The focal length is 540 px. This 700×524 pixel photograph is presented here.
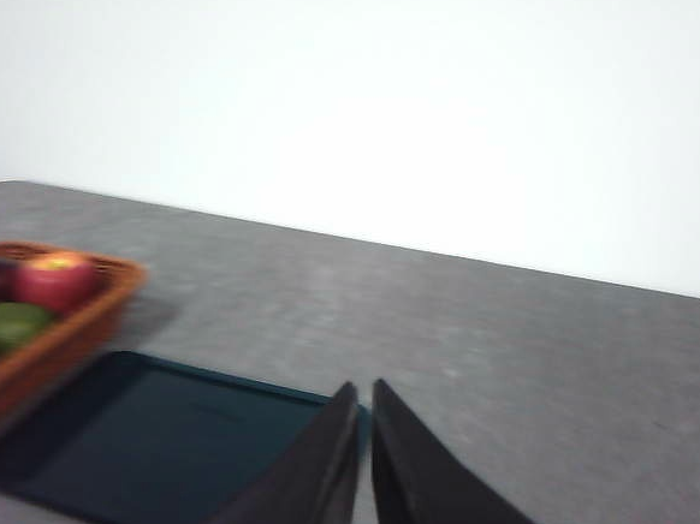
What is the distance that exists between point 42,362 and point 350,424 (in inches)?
17.16

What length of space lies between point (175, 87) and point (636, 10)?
1.992 feet

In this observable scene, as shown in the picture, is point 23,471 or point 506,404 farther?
point 506,404

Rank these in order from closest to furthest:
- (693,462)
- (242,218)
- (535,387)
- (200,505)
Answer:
(200,505)
(693,462)
(535,387)
(242,218)

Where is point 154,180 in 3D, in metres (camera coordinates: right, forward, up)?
(-0.313, 0.881, 0.130)

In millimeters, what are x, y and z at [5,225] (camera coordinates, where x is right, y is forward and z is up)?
(-488, 785, 52)

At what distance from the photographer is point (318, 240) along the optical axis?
79.8cm

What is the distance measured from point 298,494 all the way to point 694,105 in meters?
0.703

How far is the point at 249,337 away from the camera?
568mm

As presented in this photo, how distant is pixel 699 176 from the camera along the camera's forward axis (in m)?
0.643

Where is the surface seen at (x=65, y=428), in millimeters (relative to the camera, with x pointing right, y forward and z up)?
(-225, 435, -132)

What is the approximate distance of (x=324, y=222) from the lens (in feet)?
2.699

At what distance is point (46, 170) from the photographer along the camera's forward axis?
93.4cm

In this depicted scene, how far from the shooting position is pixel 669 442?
0.458m

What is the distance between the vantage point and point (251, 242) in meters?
0.780

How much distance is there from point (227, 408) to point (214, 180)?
0.471 m

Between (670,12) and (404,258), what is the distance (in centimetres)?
41.8

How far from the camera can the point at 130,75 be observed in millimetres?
817

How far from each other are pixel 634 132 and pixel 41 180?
0.919m

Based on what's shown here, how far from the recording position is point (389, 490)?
3.74 inches

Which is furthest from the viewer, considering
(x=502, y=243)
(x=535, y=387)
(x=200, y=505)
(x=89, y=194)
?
(x=89, y=194)
